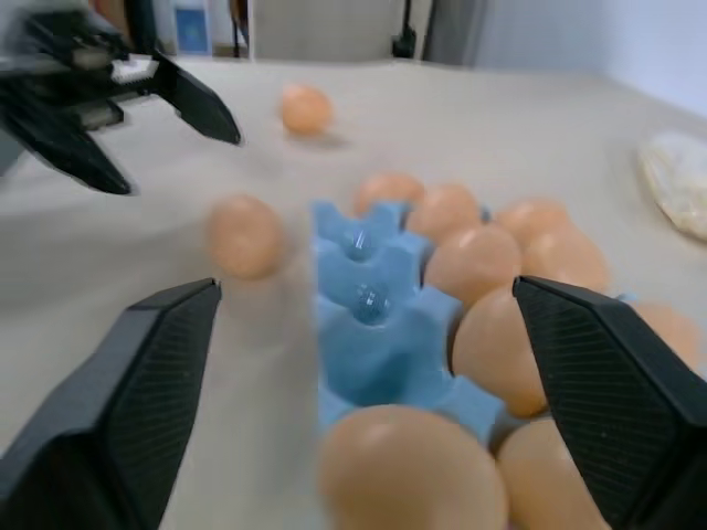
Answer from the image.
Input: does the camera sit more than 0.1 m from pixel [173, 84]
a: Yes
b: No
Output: a
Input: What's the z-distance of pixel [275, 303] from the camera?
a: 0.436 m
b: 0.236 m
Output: b
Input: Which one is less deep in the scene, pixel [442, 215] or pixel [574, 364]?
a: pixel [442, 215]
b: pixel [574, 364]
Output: b
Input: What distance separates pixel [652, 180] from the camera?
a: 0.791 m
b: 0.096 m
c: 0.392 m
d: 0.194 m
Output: c
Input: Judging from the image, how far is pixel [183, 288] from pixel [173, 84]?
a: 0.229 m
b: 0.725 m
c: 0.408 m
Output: a
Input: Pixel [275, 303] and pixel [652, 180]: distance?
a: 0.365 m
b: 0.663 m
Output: a
